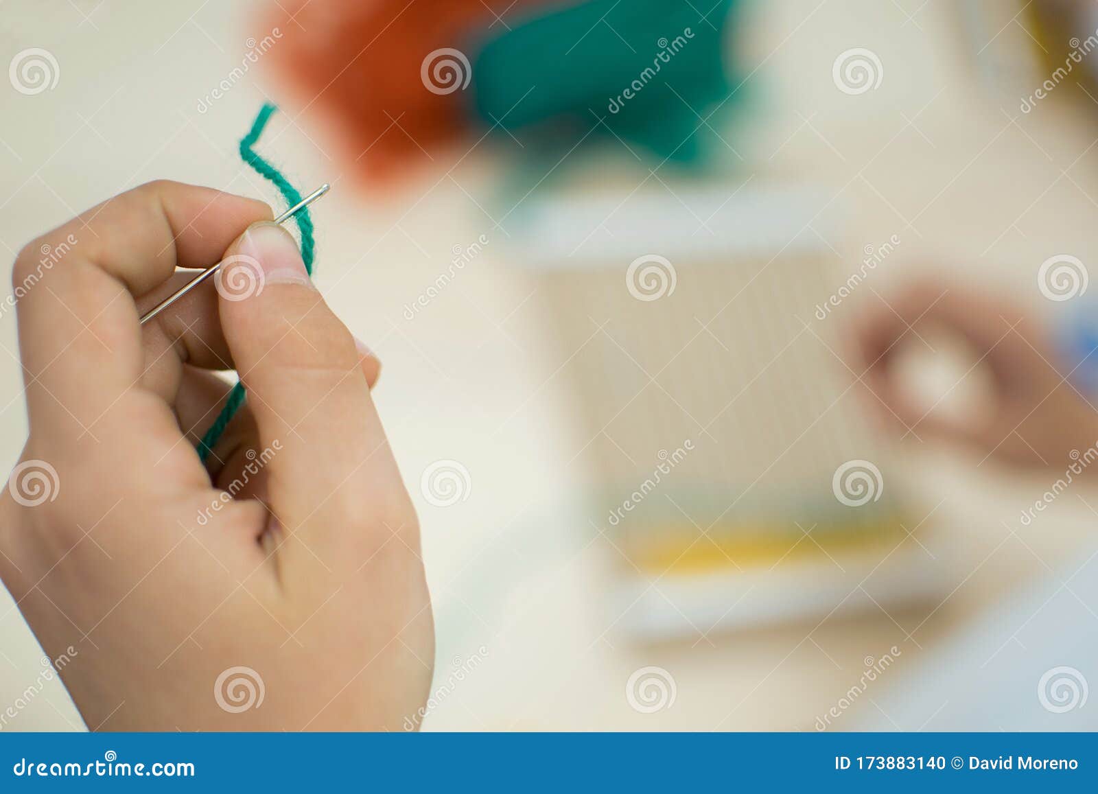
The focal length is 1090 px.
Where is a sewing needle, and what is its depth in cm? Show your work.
Location: (215, 266)
Edge pixels: (141, 321), (329, 184)
Size in the image = sqrt((329 - 141)^2 + (321 - 184)^2) = 233 px
Physical size: about 4.2 cm
Depth = focal length * physical size / size in the image = 1090 * 4.2 / 233 = 19.6 cm
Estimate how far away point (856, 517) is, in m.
0.271
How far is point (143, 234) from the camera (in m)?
0.192
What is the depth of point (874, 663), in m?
0.264
